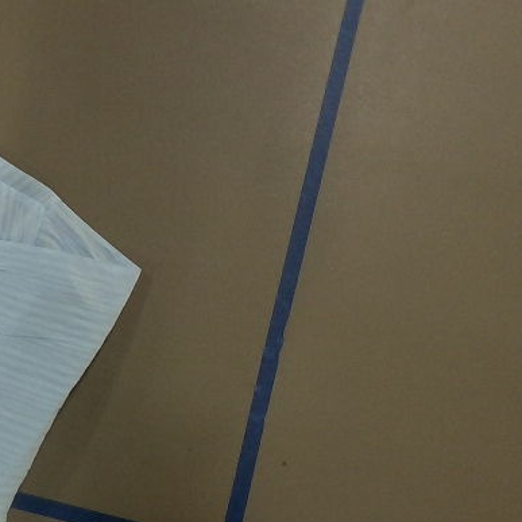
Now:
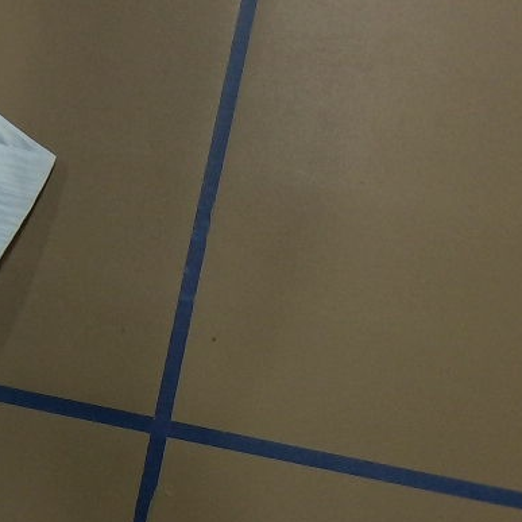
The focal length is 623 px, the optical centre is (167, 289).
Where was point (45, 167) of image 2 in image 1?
[130, 282]
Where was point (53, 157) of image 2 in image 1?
[138, 270]
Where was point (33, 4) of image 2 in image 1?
[121, 107]
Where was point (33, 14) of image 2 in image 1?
[121, 117]
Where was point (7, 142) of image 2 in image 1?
[90, 251]
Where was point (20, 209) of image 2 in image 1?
[103, 325]
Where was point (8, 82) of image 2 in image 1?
[93, 188]
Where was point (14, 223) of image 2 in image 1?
[96, 339]
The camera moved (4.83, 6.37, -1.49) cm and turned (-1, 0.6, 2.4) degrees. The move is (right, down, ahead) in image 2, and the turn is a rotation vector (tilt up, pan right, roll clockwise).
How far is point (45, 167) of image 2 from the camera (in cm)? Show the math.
In image 1: (130, 282)
Lens distortion: small
With the camera's turn undone = (130, 282) rotated by (1, -0.6, -2.4) degrees = (123, 273)
Shift in y = 273 − 167 = 106 px
Pixels from centre = 273 − 289 = -16 px
Depth = (focal length × move down − pixels from centre × move ahead) / shift = (623 × 6.37 − (-16) × (-1.49)) / 106 = (3968.51 − 23.84) / 106 = 3944.67 / 106 = 37.2 cm
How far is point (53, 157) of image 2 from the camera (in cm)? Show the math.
In image 1: (138, 270)
Lens distortion: small
With the camera's turn undone = (138, 270) rotated by (1, -0.6, -2.4) degrees = (130, 260)
Shift in y = 260 − 157 = 103 px
Pixels from centre = 260 − 289 = -29 px
Depth = (focal length × move down − pixels from centre × move ahead) / shift = (623 × 6.37 − (-29) × (-1.49)) / 103 = (3968.51 − 43.21) / 103 = 3925.3 / 103 = 38.1 cm
